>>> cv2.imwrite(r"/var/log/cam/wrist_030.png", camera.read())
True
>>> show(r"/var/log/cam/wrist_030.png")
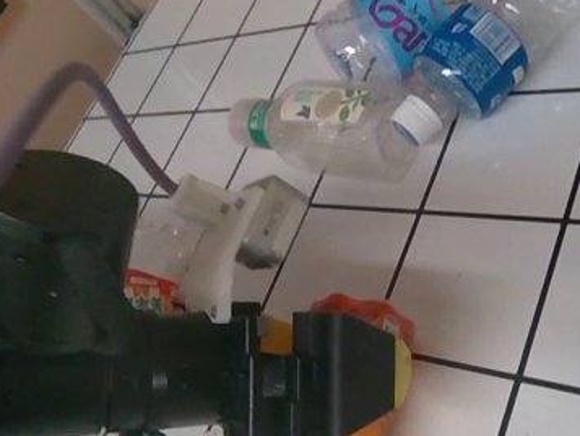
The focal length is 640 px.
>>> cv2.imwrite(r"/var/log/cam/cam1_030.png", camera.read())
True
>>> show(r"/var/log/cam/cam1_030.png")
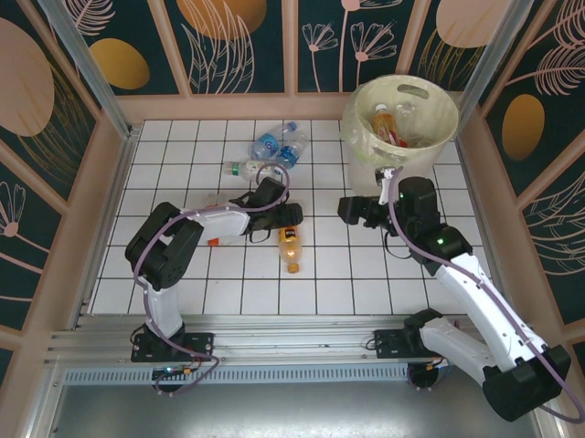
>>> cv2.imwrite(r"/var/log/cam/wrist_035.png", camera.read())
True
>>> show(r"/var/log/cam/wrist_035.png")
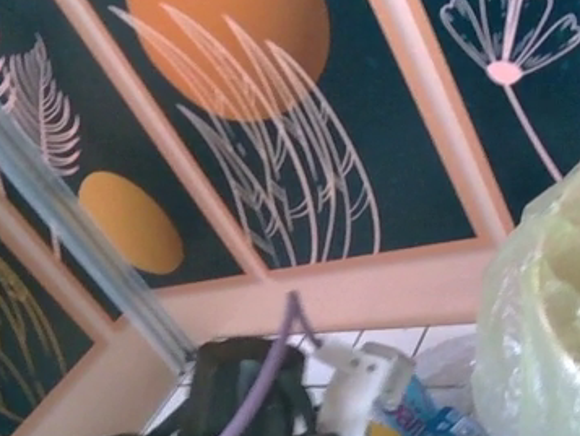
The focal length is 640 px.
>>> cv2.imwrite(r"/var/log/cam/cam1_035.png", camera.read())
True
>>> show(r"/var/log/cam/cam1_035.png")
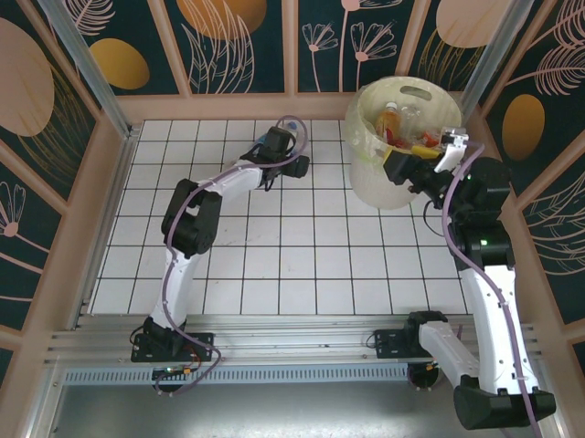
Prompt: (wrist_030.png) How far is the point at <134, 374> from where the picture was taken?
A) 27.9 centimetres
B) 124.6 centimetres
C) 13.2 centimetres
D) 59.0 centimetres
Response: A

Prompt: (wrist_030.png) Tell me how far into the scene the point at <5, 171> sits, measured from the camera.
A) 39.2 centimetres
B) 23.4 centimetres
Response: B

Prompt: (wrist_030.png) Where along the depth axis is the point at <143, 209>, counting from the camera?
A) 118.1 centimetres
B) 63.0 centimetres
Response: B

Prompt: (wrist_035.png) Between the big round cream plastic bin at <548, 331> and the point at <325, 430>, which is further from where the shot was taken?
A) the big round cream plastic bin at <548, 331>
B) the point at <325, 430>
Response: B

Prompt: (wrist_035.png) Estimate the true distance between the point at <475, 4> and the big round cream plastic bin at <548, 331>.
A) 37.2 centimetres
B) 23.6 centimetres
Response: A

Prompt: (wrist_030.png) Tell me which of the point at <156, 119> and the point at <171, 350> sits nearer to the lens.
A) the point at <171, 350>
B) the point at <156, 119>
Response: A

